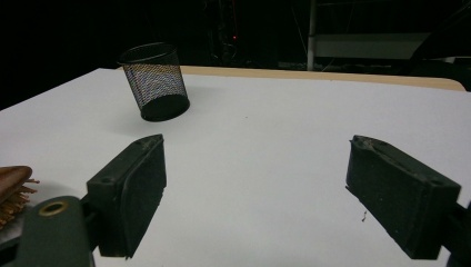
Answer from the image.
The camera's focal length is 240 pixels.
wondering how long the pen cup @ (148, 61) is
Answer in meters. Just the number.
0.127

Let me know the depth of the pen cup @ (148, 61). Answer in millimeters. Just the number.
321

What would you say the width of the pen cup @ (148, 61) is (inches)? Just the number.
2.9

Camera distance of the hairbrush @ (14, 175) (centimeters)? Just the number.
23.4

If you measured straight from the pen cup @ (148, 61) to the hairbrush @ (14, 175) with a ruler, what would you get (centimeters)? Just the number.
19.0

